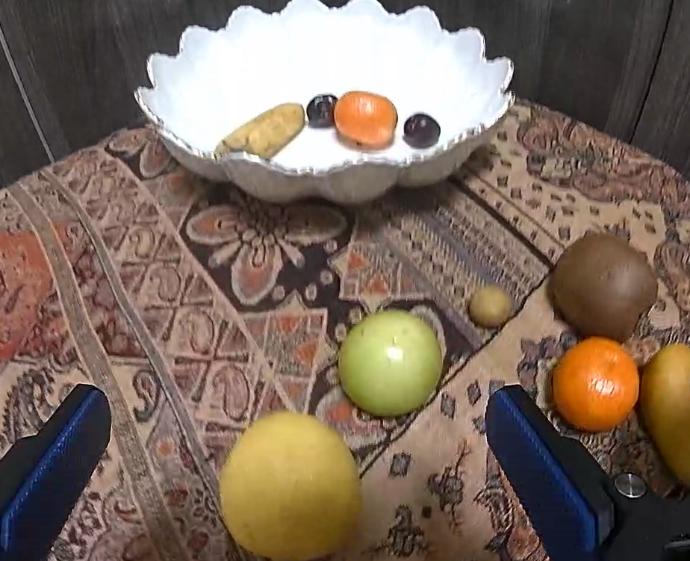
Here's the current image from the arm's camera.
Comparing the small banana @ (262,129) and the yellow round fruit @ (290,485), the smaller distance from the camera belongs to the yellow round fruit.
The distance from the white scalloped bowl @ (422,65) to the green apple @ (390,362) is 297 mm.
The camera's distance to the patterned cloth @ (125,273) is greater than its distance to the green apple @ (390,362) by 73 mm.
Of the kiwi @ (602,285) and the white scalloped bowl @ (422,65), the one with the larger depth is the white scalloped bowl.
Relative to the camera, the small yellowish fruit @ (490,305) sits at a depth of 237 mm.
